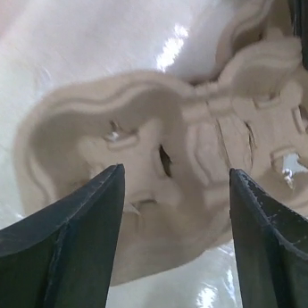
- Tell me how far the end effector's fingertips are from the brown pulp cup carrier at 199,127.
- It's 48 mm.
